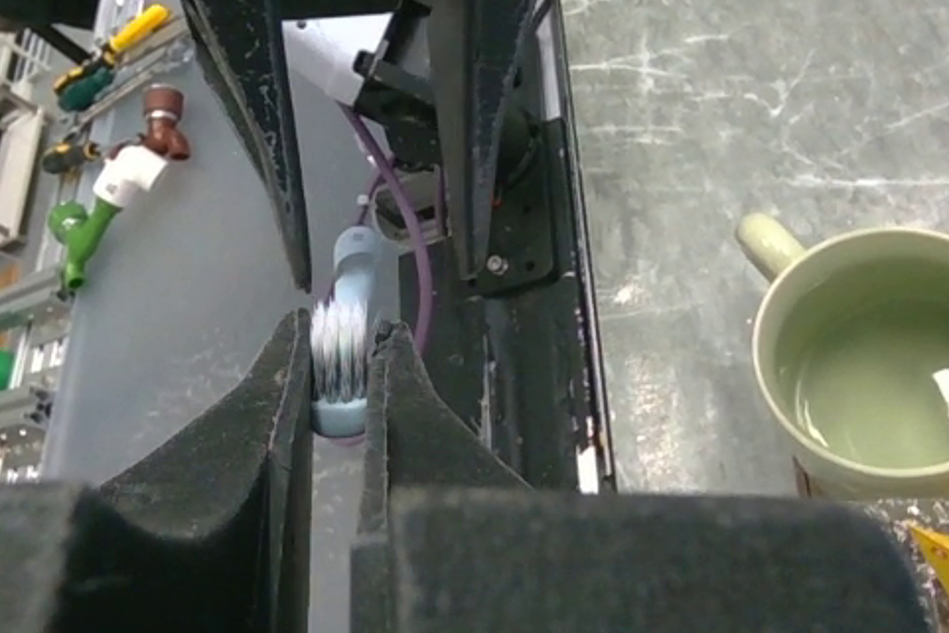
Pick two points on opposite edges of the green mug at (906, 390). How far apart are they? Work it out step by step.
Real span ~ 9.5 cm
Edge pixels: (903, 230), (909, 496)
Span in pixels = sqrt((909 - 903)**2 + (496 - 230)**2) = 266 px
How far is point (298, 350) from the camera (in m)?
0.126
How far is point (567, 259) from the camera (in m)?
0.519
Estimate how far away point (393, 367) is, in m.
0.115
